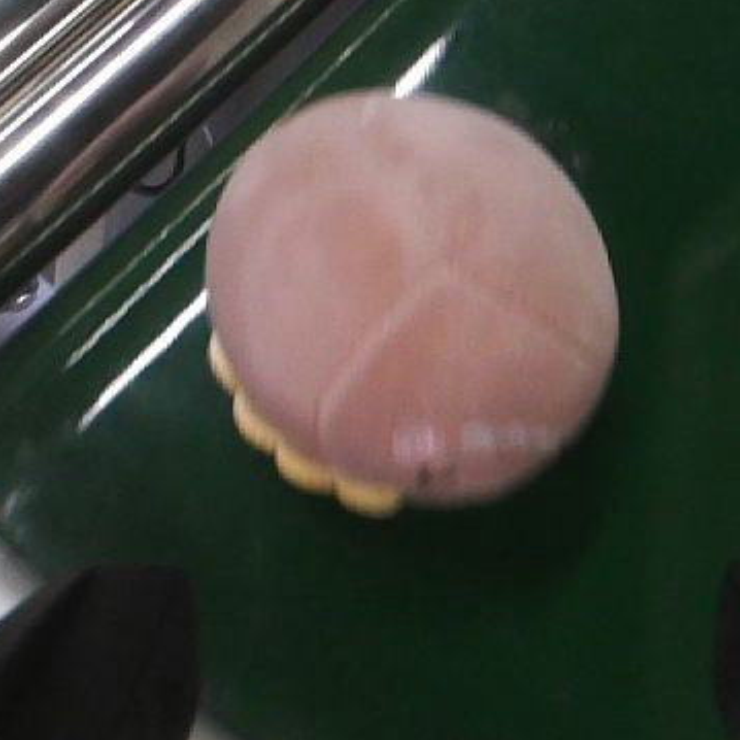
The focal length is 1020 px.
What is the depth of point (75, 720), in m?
0.09
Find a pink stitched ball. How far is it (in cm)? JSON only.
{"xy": [413, 301], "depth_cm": 20.0}
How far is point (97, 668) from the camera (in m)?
0.10
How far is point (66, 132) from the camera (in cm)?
29.0
